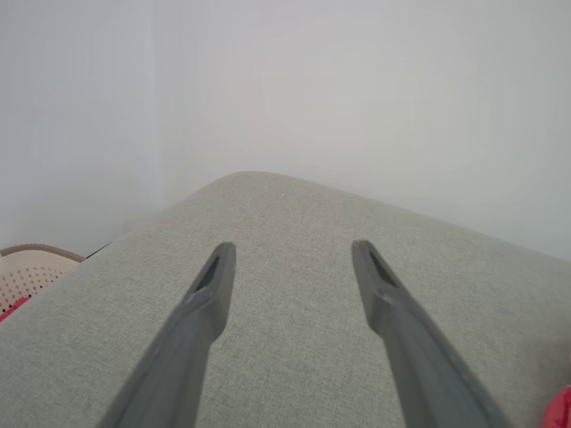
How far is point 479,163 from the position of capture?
0.545m

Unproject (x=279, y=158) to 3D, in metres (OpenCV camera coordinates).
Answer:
(-0.015, -0.130, 0.688)

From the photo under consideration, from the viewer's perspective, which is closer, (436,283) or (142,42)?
(436,283)

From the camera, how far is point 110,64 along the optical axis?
620 mm

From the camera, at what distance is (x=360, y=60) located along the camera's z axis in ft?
1.752

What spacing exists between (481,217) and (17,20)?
2.992 ft

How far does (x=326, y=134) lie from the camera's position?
0.622 metres

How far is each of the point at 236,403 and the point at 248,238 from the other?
177 mm

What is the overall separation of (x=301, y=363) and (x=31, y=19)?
66.6cm

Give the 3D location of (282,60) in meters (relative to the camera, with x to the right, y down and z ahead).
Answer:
(-0.007, -0.311, 0.583)

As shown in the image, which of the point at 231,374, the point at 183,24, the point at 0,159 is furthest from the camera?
the point at 183,24

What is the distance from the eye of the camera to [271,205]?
424 millimetres

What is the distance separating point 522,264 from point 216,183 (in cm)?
45.1

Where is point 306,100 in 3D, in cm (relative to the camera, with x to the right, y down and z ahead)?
(4.3, -23.6, 60.4)

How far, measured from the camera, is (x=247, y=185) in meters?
0.479

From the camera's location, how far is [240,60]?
0.614 metres

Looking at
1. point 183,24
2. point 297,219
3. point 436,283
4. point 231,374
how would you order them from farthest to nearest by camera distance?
point 183,24 > point 297,219 > point 436,283 > point 231,374

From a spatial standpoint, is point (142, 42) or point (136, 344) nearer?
point (136, 344)

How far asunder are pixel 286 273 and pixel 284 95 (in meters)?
0.442

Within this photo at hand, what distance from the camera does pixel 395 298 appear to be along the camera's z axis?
0.077 metres

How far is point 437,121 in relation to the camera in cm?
53.6

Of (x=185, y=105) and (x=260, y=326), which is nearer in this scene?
(x=260, y=326)

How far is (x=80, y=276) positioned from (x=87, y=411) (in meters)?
0.131
